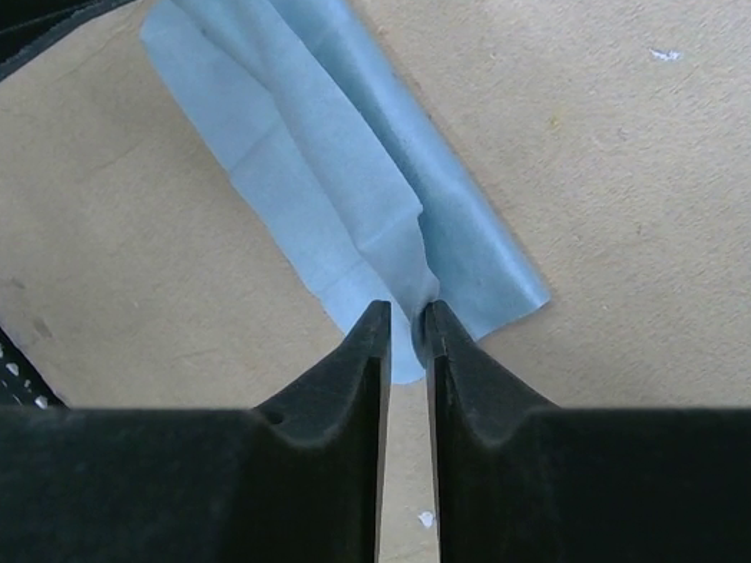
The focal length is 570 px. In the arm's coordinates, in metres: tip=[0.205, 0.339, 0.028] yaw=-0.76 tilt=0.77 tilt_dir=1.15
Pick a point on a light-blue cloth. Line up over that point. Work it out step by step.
Light-blue cloth: at (257, 45)
Spot straight below the gripper: (415, 306)
Error right in the image ~ -0.041 m
Error up in the image ~ 0.070 m
Image right, in the arm's axes = (cos(yaw), sin(yaw)) = (cos(-0.76), sin(-0.76)) = (0.725, -0.689)
Image up, in the arm's axes = (-sin(yaw), cos(yaw)) = (0.689, 0.725)
Move = error right * image right + error up * image up = -0.041 * (0.725, -0.689) + 0.070 * (0.689, 0.725) = (0.019, 0.079) m
Target = tip + move = (0.205, 0.339) + (0.019, 0.079) = (0.224, 0.418) m
Length of the move = sqrt(0.019**2 + 0.079**2) = 0.081 m
Already lined up (within 0.02 m)? 0.081 >= 0.02, so no
